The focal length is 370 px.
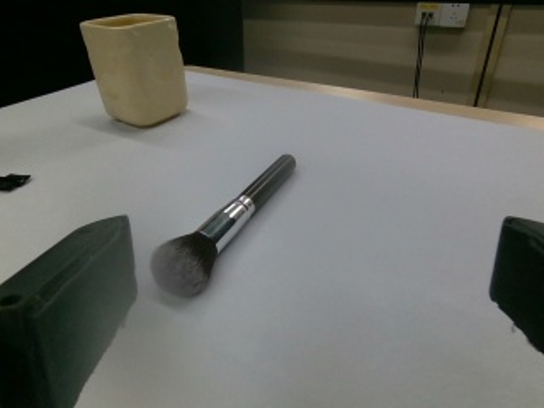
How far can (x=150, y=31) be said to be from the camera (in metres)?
0.38

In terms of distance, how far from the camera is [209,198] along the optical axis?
0.980 feet

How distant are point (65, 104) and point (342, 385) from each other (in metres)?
0.53

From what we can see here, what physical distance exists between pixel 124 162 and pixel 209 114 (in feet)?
0.44

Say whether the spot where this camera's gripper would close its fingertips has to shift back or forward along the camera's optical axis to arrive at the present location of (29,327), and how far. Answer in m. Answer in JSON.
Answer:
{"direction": "back", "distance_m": 0.056}

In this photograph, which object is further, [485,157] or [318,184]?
[485,157]

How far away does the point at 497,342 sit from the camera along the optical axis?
0.18 meters

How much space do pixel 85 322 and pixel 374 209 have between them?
23.1 cm

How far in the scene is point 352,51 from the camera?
1513mm

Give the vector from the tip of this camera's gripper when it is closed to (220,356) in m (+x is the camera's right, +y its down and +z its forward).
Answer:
(-0.036, 0.068, 0.068)

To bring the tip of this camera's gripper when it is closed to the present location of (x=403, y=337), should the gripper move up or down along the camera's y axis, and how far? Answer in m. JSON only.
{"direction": "down", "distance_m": 0.060}

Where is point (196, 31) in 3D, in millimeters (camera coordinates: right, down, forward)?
(-242, -554, 1185)

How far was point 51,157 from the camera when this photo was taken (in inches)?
14.83

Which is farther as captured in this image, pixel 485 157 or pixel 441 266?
pixel 485 157

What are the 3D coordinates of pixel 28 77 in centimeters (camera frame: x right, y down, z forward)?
(-52.8, -27.5, 80.2)

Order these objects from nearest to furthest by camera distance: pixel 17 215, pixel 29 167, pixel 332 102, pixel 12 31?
1. pixel 17 215
2. pixel 29 167
3. pixel 332 102
4. pixel 12 31

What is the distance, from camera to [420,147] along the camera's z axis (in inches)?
13.86

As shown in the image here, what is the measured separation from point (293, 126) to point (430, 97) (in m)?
1.24

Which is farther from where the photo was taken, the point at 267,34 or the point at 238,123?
the point at 267,34

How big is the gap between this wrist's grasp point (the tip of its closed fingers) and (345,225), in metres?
0.15

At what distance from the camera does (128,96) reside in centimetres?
40.4

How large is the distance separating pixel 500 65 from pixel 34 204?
148.1 centimetres

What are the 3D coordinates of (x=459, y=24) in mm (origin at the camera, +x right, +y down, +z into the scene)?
(650, -621, 1256)

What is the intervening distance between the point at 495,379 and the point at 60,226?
288 mm

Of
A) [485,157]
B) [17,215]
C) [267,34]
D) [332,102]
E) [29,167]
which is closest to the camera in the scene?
[17,215]

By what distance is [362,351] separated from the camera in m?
0.18

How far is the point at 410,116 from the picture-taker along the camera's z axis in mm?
419
